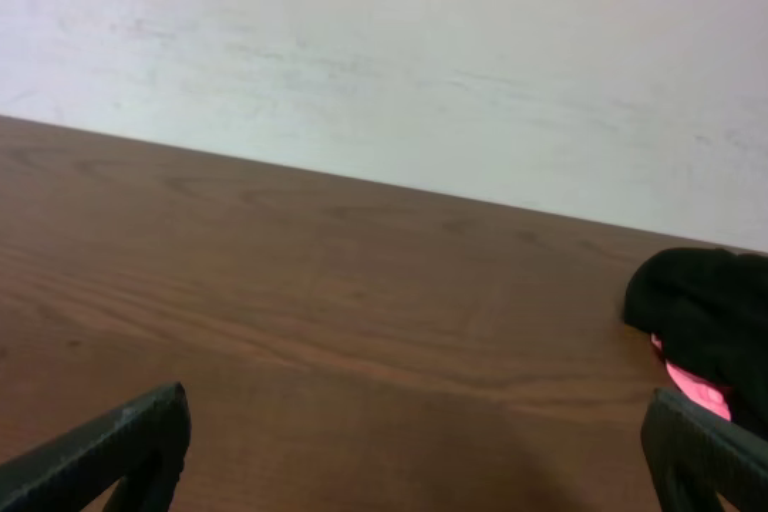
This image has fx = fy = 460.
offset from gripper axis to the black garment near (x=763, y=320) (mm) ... right by 284, down by 135
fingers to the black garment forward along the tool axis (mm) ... 250
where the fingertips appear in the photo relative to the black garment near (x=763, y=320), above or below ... below
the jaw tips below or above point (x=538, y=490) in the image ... above
